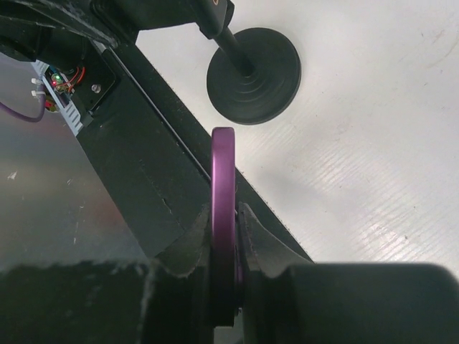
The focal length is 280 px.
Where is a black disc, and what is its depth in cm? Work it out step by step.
Location: (252, 99)
Edges: (218, 110), (291, 43)
Size in the image = sqrt((291 - 218)^2 + (110 - 43)^2) = 99 px
Real size ≈ 11.0 cm
Depth = focal length * real size / size in the image = 280 * 11.0 / 99 = 31.1 cm
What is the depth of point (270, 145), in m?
0.31
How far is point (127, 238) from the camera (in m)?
0.38
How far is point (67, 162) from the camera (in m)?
0.43
